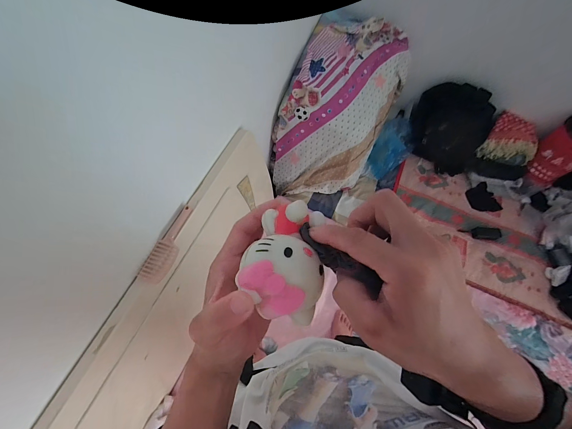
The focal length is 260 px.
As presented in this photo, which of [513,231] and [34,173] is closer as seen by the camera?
[34,173]

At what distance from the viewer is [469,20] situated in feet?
4.169

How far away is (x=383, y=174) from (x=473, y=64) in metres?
0.675

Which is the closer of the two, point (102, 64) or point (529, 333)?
point (102, 64)

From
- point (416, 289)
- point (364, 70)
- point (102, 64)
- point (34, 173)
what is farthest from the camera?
point (364, 70)

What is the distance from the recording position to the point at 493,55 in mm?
1293

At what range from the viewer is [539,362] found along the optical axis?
1.335 metres

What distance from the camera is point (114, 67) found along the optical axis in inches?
27.22

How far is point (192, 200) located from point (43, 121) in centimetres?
38.9

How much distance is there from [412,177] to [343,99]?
2.442 ft

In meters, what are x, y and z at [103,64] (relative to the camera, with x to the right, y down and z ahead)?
(-0.466, -0.384, 0.669)

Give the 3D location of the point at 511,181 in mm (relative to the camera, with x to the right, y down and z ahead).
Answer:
(1315, -195, 1530)

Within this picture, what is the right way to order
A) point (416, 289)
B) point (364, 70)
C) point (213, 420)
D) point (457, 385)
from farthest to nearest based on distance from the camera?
point (364, 70) > point (213, 420) > point (457, 385) > point (416, 289)

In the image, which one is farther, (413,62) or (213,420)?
(413,62)

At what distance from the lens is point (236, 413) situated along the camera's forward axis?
0.339 meters

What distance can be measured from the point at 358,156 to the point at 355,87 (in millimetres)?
315

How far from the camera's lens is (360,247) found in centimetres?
17.3

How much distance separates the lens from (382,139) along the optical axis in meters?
1.459

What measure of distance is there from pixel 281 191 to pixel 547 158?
147.2 centimetres

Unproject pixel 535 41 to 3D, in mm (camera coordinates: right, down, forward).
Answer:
(1183, -820, 1242)

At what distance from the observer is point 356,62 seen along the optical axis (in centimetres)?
120.6

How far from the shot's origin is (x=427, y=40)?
139.0cm

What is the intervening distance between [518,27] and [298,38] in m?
1.064
